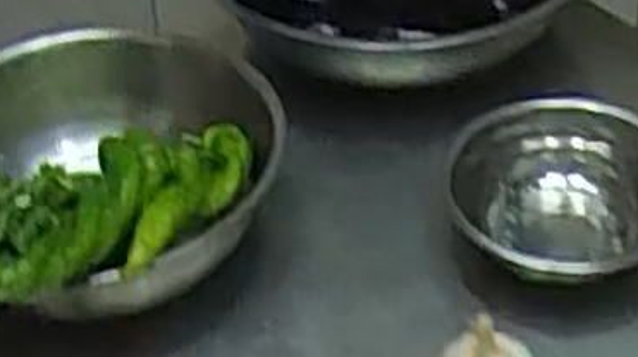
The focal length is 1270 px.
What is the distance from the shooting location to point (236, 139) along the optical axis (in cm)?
90.5

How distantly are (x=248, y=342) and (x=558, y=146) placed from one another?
26.1 centimetres

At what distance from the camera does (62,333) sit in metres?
0.833

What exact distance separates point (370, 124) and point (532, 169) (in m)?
0.151

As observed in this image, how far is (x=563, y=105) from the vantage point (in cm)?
89.9

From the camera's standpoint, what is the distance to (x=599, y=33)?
109.1 centimetres

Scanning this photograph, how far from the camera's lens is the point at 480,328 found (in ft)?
2.463

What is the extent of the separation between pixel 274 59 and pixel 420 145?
0.135m

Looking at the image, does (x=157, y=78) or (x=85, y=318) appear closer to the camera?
(x=85, y=318)

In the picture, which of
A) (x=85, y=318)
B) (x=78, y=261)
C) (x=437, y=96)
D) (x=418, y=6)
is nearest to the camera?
(x=78, y=261)

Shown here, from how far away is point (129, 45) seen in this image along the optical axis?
1004 mm

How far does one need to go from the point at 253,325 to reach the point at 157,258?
3.91 inches

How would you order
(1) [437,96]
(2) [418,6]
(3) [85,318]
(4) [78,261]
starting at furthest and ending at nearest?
1. (2) [418,6]
2. (1) [437,96]
3. (3) [85,318]
4. (4) [78,261]

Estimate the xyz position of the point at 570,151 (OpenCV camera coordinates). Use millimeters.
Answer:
(180, -19, 899)

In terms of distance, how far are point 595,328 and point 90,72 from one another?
0.424m

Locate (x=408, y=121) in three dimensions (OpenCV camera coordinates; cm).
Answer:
(6.9, -4.5, 98.2)

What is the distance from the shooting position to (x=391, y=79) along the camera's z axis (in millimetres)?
989

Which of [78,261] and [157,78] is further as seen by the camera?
[157,78]

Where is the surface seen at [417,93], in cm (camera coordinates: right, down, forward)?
(7.6, -6.6, 98.1)

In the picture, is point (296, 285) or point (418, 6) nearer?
point (296, 285)

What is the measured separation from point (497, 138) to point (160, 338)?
28.6 centimetres

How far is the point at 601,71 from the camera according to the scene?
44.20 inches

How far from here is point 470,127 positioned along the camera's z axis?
0.932 m
